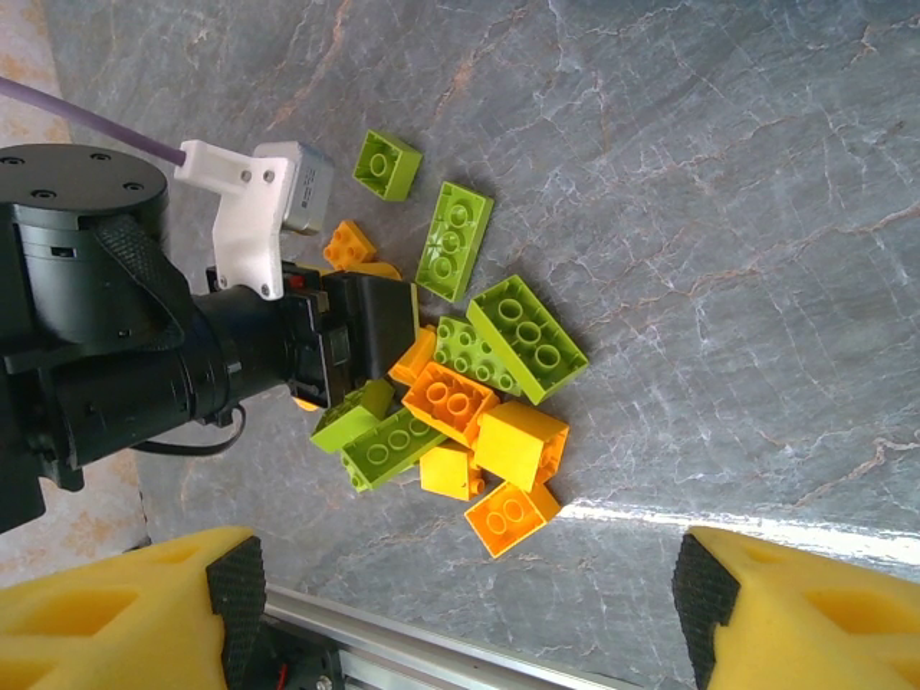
The gripper backs away from the lime green brick at column 400, row 439 by moving to the right.
From the camera's view, the hand is located, with respect to the lime green lego at column 388, row 161, on the right.
In image terms, the vertical direction the lime green brick at column 400, row 439 must move to reach the lime green lego at column 388, row 161 is up.
